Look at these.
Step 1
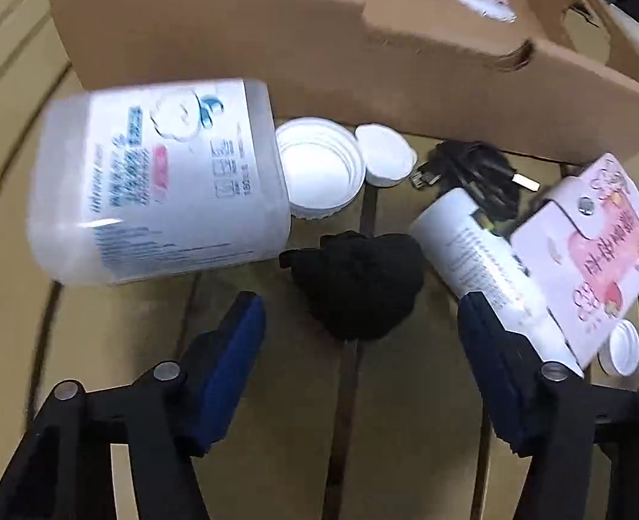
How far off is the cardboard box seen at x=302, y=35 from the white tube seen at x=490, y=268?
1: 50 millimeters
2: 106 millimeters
2
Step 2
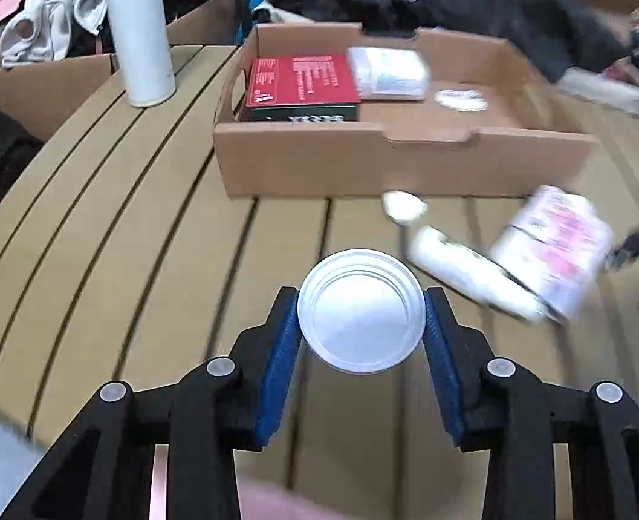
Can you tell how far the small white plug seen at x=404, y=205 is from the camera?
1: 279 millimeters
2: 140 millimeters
1
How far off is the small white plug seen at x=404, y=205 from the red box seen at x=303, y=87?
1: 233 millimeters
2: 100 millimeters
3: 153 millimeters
3
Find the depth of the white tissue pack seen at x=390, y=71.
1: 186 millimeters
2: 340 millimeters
2
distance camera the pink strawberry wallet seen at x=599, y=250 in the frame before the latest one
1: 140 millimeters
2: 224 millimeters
1
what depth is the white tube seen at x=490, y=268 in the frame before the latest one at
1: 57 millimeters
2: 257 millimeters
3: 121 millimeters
3
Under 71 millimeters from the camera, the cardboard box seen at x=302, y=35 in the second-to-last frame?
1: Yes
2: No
2
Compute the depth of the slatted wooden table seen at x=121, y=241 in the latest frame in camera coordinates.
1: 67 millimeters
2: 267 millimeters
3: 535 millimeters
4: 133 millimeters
2
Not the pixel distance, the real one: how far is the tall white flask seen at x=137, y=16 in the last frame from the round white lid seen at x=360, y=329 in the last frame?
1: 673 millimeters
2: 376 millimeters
2
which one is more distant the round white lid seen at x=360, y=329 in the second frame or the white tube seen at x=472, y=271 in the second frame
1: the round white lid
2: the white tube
2
